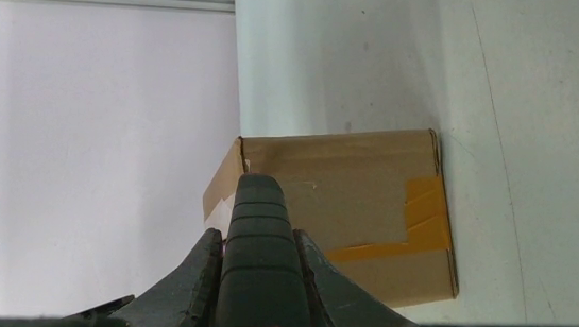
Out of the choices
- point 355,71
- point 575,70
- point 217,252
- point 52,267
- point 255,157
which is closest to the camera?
point 217,252

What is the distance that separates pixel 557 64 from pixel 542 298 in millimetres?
100

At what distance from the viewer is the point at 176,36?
96.0 centimetres

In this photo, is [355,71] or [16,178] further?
[16,178]

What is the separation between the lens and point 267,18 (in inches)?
26.68

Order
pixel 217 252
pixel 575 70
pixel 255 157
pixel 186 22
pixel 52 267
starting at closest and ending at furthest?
pixel 217 252 < pixel 575 70 < pixel 255 157 < pixel 52 267 < pixel 186 22

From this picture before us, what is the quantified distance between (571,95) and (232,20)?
894 mm

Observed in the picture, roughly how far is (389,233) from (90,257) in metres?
0.722

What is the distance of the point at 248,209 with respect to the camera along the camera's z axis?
0.133m

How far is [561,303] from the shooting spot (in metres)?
0.193

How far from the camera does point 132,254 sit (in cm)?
84.3

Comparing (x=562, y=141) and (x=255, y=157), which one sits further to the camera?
(x=255, y=157)

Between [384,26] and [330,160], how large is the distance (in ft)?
0.474

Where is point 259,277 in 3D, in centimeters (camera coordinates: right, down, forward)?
(-0.6, 2.4, 9.6)

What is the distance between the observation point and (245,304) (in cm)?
8.7

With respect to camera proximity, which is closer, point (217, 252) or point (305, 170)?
point (217, 252)

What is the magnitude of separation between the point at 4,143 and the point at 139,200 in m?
0.266

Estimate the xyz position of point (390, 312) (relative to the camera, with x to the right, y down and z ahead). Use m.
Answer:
(0.018, 0.027, 0.083)

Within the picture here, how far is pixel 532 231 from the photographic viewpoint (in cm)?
20.8

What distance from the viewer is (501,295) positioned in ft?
0.737

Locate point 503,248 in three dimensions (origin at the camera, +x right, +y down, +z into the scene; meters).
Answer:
(0.102, 0.041, 0.224)

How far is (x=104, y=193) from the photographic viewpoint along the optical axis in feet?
2.786

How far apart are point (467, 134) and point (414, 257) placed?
0.072m
